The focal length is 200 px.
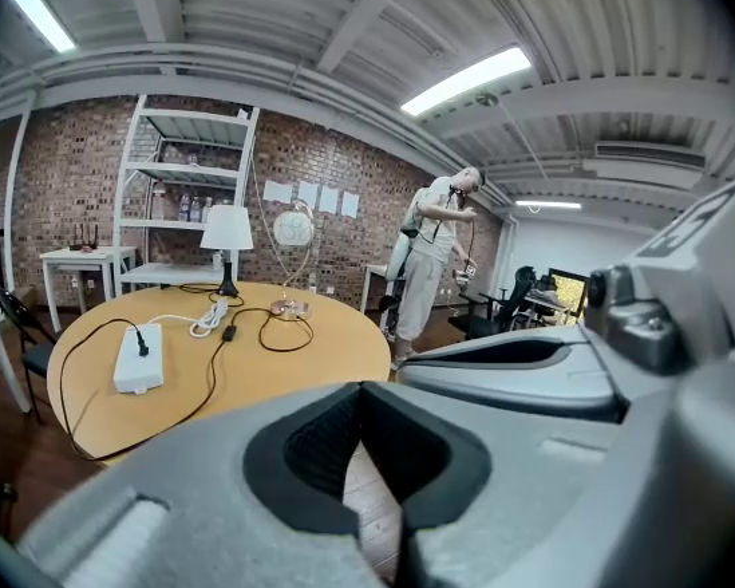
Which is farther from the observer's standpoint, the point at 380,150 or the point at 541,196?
the point at 541,196

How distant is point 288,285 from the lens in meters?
2.315

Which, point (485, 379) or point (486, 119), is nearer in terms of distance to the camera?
point (485, 379)

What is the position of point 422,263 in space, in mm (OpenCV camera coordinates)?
(415, -231, 1489)

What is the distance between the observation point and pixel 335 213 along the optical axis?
7.773ft

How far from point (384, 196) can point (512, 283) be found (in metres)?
4.139

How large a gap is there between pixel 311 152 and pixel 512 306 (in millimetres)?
2618

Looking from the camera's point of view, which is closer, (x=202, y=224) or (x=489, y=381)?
(x=489, y=381)

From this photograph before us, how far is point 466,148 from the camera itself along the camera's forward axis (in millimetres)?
2789

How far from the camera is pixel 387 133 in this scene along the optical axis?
7.807 ft

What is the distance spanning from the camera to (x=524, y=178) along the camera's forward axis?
9.135 feet

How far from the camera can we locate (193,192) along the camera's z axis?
1.469 meters

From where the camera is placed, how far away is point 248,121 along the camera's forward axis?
1.104 m

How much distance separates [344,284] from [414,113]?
2.162m

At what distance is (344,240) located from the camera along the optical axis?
254.7cm

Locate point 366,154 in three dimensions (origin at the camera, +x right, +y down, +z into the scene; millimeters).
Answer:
(-7, -1831, 2330)

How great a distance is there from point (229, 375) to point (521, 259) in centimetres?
586.5
